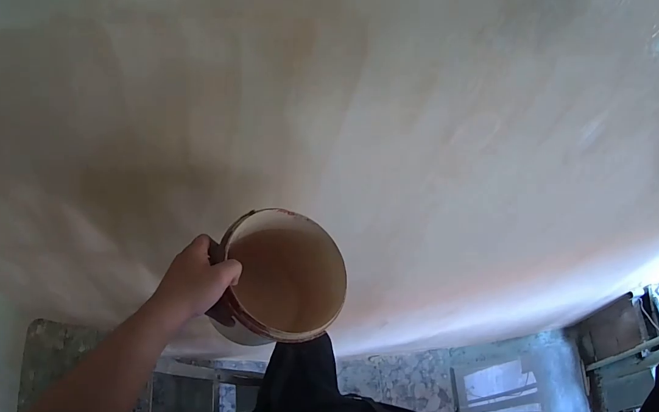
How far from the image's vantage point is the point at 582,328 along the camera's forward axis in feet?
7.033

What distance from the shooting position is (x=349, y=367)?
1.794 metres

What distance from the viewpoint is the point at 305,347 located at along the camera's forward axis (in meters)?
0.763

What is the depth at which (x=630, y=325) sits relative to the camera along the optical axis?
1.654m

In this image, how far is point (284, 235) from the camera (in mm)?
617

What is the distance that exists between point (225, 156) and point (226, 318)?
0.215 m

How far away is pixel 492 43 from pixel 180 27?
326 mm

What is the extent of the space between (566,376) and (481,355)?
66.5 centimetres

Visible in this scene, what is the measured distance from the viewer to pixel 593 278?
1.212 meters

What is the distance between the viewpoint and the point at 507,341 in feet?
6.691

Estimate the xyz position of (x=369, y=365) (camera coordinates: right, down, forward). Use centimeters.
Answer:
(20.6, 83.2, 182.4)

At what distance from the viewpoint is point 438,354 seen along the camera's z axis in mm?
1944

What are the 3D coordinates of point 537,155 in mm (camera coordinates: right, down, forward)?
(336, -81, 535)

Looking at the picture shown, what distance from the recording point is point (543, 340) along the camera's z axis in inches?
80.10

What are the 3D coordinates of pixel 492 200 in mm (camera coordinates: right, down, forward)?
(304, -9, 654)

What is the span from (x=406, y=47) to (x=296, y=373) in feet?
1.995
